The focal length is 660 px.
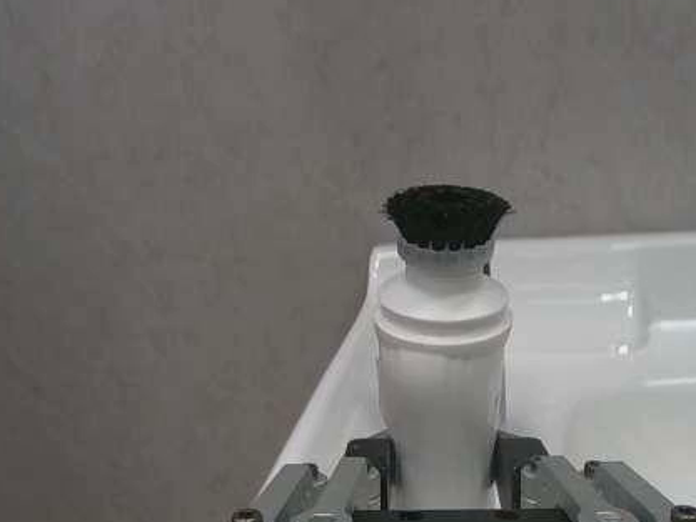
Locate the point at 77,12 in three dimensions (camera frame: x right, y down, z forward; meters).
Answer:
(-0.208, -0.193, 0.540)

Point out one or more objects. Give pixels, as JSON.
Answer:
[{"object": "white bottle", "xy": [439, 376]}]

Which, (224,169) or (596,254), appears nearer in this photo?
(596,254)

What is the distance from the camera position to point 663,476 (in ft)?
1.305

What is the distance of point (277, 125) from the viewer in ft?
1.751

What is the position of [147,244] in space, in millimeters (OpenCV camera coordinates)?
(-171, -14, 583)

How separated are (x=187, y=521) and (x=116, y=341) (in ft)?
0.666

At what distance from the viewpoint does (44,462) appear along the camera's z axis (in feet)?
2.215

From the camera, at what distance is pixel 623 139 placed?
1.592ft

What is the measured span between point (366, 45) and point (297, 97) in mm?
66

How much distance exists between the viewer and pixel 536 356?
46.1 centimetres

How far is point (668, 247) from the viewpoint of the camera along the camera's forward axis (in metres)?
0.479

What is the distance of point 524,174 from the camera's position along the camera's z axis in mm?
506

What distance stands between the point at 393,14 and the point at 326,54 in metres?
0.058

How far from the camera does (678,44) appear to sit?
0.460 metres

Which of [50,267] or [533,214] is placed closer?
[533,214]

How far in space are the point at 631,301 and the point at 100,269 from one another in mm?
447

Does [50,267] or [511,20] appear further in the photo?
[50,267]
